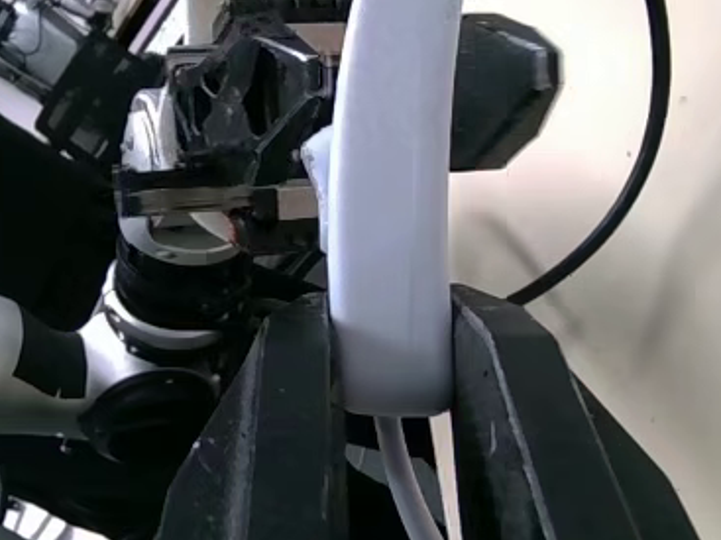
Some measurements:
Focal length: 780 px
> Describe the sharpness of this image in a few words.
Slightly soft and grainy
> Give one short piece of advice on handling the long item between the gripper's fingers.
Keep a steady grip and avoid tugging on the cord at its end.
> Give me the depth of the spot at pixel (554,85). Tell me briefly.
Approximately 11.5 cm.
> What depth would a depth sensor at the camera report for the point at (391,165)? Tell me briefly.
Around 8.6 cm.
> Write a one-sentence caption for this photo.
A robot's dark gripper holds a smooth white object, with another robotic arm in the background.
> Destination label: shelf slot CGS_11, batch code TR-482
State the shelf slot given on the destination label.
The shelf slot is CGS_11.
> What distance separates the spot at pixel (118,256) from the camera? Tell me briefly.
Approximately 33.7 cm.
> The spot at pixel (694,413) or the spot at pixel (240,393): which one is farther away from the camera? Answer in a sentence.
The spot at pixel (694,413) lies farther out.
